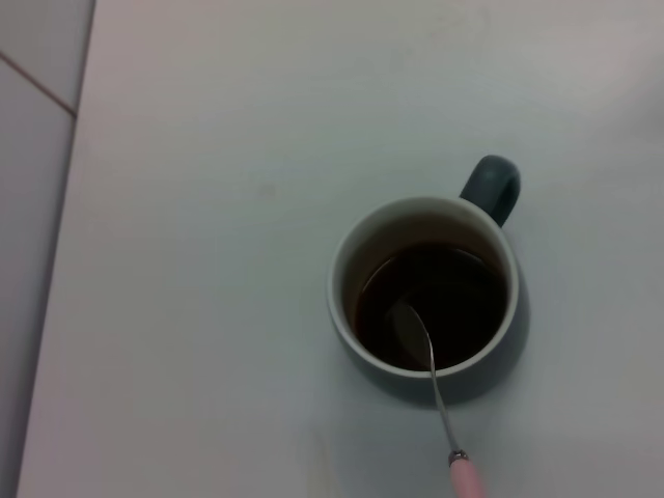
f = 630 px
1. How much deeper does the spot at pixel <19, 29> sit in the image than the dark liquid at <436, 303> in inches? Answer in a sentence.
That's about 2.4 inches.
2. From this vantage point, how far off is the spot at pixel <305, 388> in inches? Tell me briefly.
13.8 inches from the camera.
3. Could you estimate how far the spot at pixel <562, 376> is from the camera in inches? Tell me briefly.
12.6 inches.
